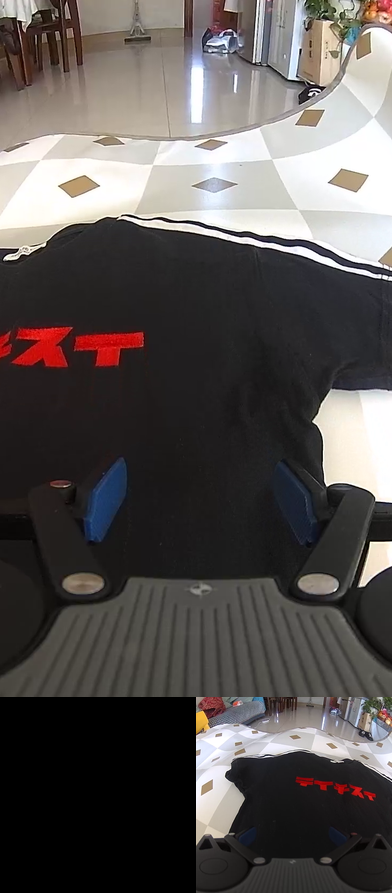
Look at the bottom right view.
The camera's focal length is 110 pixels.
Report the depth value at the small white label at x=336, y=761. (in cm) 32.2 cm
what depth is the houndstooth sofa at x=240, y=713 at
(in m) 1.026 m
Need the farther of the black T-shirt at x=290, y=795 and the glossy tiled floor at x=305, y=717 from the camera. The glossy tiled floor
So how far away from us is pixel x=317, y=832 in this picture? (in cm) 18.8 cm
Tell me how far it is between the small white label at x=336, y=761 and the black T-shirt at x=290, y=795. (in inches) 7.8 in
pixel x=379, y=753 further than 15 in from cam Yes
